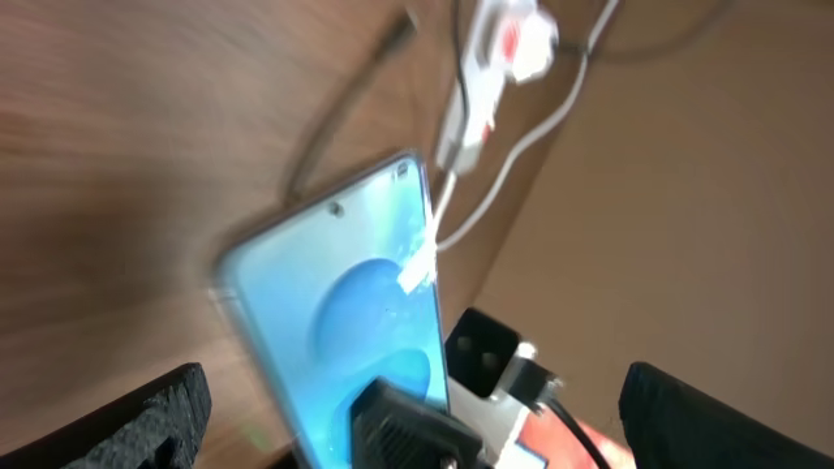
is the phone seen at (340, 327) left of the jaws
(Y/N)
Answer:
Y
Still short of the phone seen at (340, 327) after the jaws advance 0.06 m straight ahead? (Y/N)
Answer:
N
